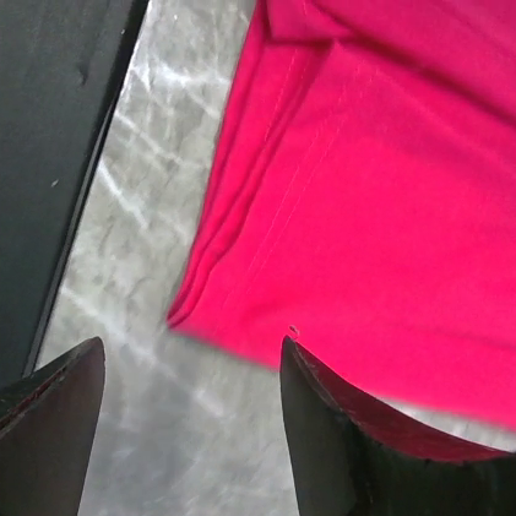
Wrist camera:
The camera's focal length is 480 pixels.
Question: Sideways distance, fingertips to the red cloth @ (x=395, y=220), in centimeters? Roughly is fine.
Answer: 8 centimeters right

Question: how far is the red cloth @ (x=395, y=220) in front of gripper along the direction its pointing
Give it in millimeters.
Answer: around 74 millimeters

